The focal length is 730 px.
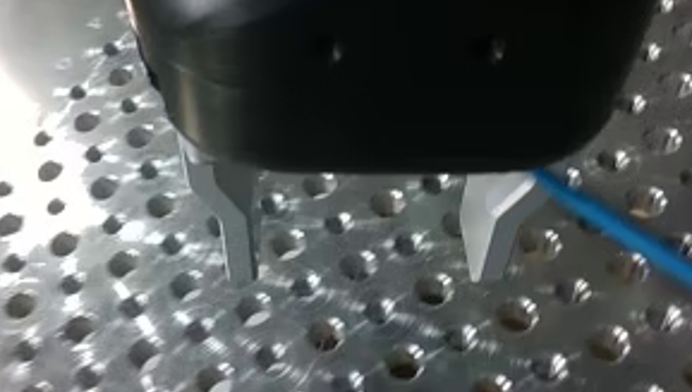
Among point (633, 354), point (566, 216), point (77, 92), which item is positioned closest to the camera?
point (633, 354)

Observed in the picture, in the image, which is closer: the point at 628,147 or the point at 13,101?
the point at 628,147

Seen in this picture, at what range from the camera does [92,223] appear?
20.3cm

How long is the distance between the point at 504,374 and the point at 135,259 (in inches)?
3.94

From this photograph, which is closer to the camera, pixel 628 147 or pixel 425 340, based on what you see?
pixel 425 340

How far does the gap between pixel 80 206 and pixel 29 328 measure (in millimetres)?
39

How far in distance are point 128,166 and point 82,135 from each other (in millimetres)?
22

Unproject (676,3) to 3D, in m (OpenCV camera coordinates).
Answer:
(0.097, -0.057, 0.223)

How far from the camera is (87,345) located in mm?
180

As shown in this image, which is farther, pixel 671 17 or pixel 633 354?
pixel 671 17

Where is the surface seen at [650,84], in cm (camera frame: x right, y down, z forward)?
(8.3, -3.0, 20.6)

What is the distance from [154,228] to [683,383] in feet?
0.444

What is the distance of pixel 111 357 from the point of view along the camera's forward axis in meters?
0.177

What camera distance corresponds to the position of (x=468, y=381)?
16.3 centimetres

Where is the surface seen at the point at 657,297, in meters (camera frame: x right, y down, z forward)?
(0.071, 0.023, 0.169)

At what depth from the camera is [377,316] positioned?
175 mm

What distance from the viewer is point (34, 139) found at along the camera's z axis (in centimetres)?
22.5

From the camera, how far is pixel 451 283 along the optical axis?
7.00 inches

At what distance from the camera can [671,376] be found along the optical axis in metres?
0.159

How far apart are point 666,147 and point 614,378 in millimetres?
67

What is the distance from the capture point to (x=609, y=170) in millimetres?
191

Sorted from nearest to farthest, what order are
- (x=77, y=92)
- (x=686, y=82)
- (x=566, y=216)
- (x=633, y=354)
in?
(x=633, y=354) < (x=566, y=216) < (x=686, y=82) < (x=77, y=92)

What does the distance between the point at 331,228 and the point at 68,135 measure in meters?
0.093
